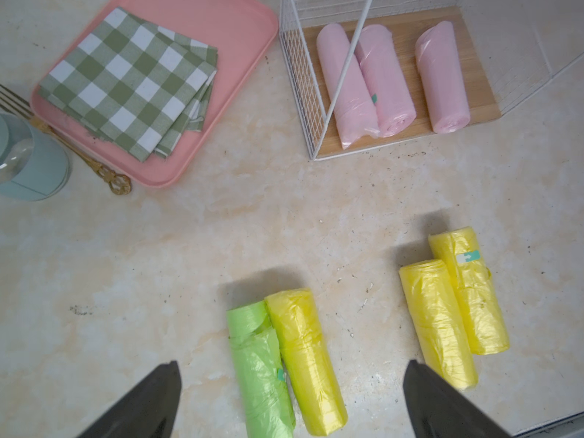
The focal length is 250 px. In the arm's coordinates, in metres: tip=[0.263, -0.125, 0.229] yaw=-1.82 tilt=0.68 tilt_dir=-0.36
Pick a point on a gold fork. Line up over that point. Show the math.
Gold fork: pixel (57, 131)
Going straight down, the gripper lands at: (270, 316)
Error right in the picture ≈ -0.272 m
Error up in the picture ≈ 0.213 m
Picture right, in the arm's axes = (cos(yaw), sin(yaw)) = (cos(-1.82), sin(-1.82)) = (-0.247, -0.969)
Picture up, in the arm's axes = (-sin(yaw), cos(yaw)) = (0.969, -0.247)
Move = error right × picture right + error up × picture up = -0.272 × (-0.247, -0.969) + 0.213 × (0.969, -0.247) = (0.274, 0.211) m
New position = tip + move = (0.263, -0.125) + (0.274, 0.211) = (0.537, 0.086) m
Length of the move = √(0.274² + 0.211²) = 0.346 m
Already lined up (within 0.02 m)? 0.346 ≥ 0.02, so no
